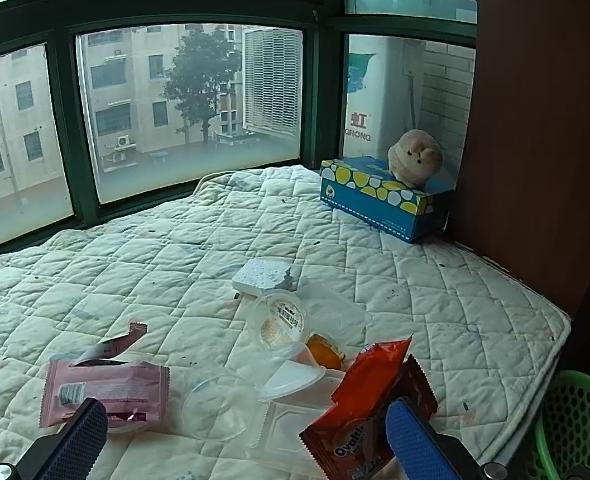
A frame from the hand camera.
[request] Could you tell me how far apart pixel column 507, row 182 and pixel column 143, row 137 really are? Roughly is fine. Say it as you would aloud.
[reply] Seven hundred five millimetres
[request] Compared with pixel column 113, row 277, is pixel column 143, row 137 farther from the camera?
[reply] Yes
[request] Give me the difference in range between pixel column 344, row 56 and pixel column 475, row 213, the first being farther. Roughly is fine. Say it as you would aloud.
[reply] Two hundred ninety millimetres
[request] What's the spatial distance between pixel column 475, row 213 and pixel column 344, row 56? Roughly is fine. Say it as you would aloud.
[reply] Five hundred sixty-six millimetres
